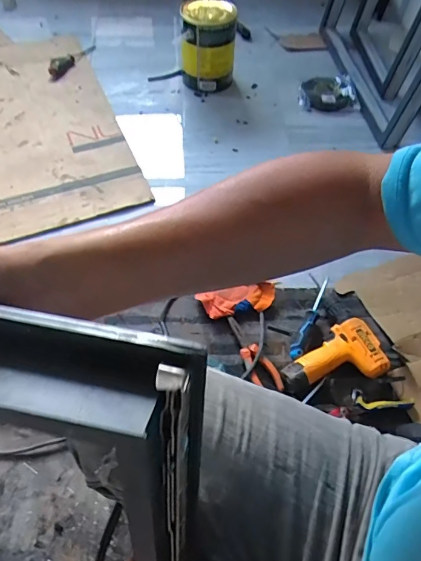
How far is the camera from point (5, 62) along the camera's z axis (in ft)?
4.602

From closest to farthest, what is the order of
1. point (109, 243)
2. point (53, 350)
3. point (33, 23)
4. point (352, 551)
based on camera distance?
point (53, 350), point (109, 243), point (352, 551), point (33, 23)

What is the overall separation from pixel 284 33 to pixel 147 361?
1.591m

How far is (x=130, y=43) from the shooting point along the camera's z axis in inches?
65.74

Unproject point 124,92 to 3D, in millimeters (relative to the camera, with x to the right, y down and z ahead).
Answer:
(-264, -575, 1340)

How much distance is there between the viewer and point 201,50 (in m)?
1.242

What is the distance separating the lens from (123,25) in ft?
5.509

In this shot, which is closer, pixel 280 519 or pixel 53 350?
pixel 53 350

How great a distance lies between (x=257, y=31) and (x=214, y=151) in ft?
2.121

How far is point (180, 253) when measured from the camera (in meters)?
0.294

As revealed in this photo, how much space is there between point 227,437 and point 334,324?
52.6 centimetres

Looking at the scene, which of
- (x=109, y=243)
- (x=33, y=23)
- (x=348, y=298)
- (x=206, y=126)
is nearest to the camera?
(x=109, y=243)

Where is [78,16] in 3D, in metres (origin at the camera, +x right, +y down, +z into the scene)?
(-0.481, -0.963, 1.611)

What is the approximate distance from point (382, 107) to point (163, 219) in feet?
4.049

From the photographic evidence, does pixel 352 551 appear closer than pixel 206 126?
Yes

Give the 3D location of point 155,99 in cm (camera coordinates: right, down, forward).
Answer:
(-16.7, -55.1, 133.0)

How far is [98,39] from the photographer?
168.3cm

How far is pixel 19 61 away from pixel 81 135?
424 mm

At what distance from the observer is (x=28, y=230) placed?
3.387 ft

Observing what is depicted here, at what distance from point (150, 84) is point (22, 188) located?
549mm

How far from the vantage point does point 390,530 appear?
12.27 inches

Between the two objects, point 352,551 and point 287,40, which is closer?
point 352,551

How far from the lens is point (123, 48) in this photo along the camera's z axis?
1.653 meters
